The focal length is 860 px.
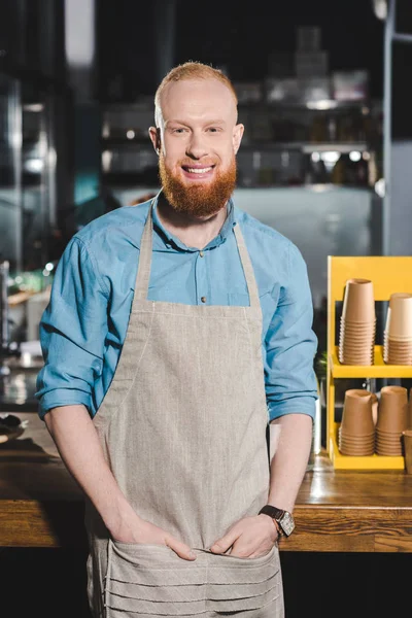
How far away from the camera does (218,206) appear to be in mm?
1613

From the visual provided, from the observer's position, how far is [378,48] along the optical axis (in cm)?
724

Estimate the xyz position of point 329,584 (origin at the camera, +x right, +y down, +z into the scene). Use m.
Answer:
(0.36, 0.81, 2.53)

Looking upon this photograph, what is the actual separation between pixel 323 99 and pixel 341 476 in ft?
17.8

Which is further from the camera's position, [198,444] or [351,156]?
[351,156]

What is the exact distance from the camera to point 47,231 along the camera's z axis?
6.86 m

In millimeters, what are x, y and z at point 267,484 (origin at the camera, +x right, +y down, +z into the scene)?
(116, 331, 1629)

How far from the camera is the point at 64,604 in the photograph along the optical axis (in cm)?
257

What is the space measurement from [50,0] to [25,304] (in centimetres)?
290

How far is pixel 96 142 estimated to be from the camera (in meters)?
7.26

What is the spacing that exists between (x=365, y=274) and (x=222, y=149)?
817mm

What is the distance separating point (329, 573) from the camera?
254cm

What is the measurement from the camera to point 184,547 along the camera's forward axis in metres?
1.55

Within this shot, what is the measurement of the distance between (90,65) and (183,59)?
0.81 metres

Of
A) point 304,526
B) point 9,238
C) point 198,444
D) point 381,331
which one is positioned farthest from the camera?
point 9,238

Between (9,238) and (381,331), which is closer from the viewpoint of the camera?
(381,331)

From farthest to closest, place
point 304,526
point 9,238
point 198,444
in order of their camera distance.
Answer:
point 9,238
point 304,526
point 198,444

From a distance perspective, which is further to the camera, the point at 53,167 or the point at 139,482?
the point at 53,167

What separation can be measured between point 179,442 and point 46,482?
657mm

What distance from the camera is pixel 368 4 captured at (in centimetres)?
729

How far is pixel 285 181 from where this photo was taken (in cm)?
724

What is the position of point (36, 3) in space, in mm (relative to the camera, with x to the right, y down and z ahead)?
(-1292, -2329, 6586)

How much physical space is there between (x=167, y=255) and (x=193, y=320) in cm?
14
